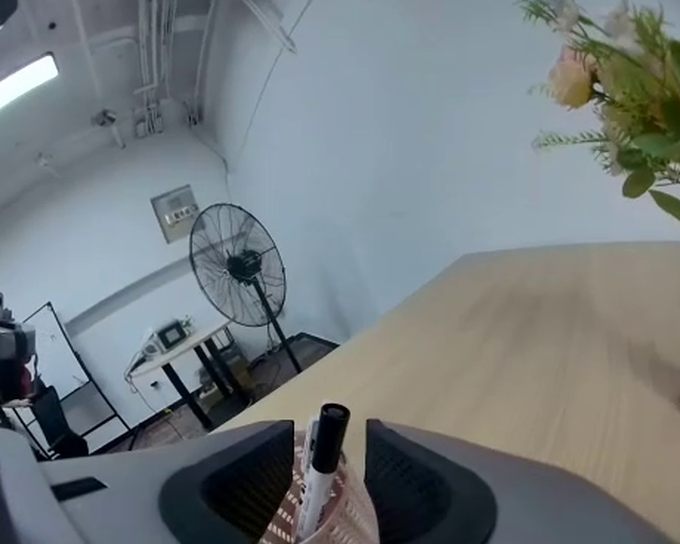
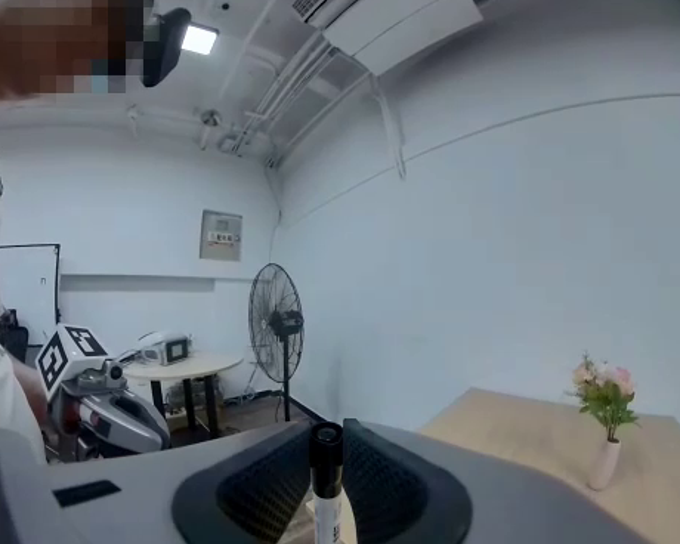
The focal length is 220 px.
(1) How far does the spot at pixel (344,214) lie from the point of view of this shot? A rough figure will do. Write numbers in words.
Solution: six feet
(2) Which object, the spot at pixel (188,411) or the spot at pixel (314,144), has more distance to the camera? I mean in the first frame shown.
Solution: the spot at pixel (188,411)
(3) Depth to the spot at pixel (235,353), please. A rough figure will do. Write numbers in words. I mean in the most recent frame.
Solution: eight feet
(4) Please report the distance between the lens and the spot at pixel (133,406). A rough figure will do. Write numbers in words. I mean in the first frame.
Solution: five feet
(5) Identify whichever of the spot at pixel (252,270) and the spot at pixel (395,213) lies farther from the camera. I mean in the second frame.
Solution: the spot at pixel (252,270)
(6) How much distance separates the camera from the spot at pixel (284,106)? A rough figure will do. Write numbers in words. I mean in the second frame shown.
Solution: six feet
